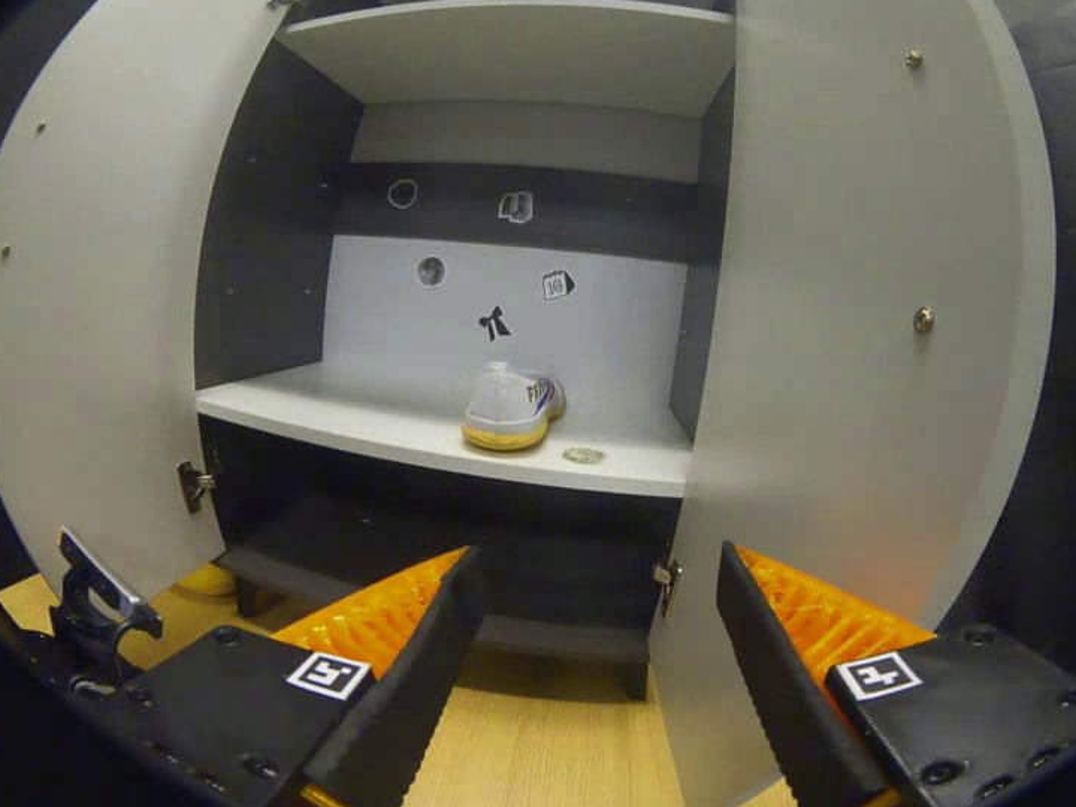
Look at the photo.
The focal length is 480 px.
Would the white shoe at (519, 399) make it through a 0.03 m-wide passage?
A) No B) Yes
A

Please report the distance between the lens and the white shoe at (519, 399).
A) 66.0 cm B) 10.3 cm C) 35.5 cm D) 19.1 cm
C

